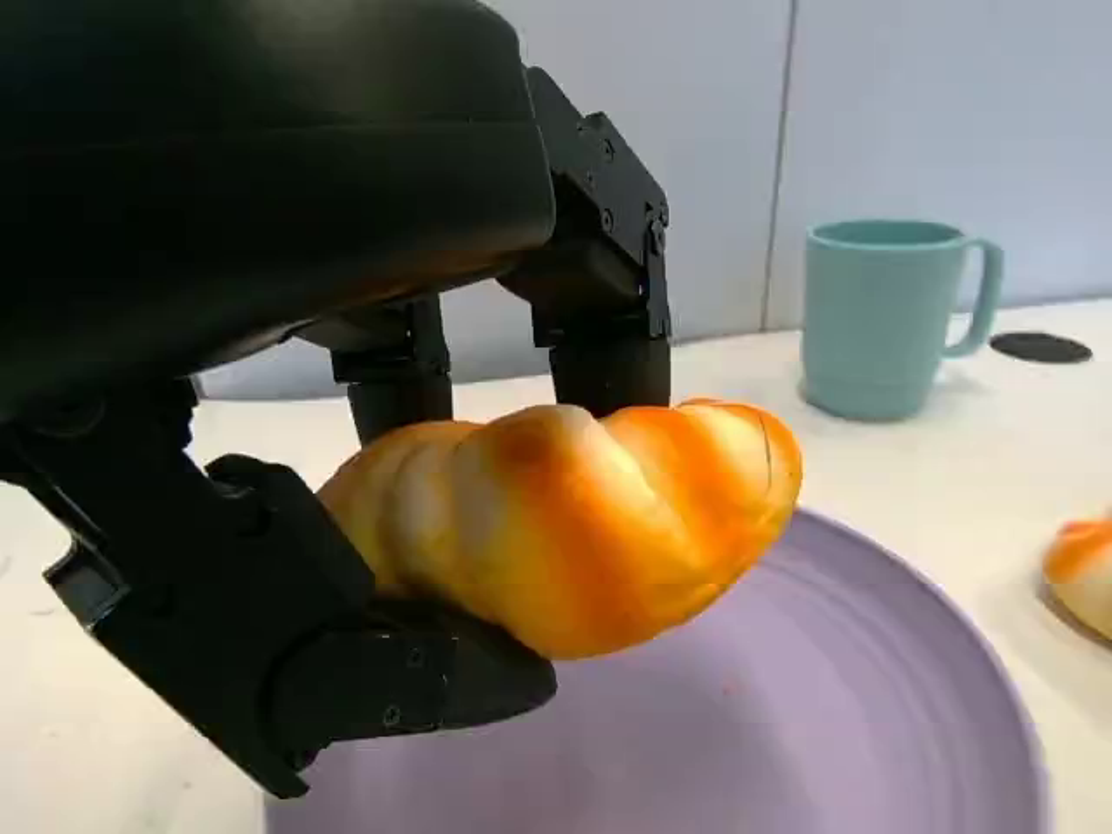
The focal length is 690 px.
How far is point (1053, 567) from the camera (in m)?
0.207
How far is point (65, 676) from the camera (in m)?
0.223
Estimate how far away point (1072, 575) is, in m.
0.201
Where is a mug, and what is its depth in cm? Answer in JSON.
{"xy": [886, 313], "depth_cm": 27.9}
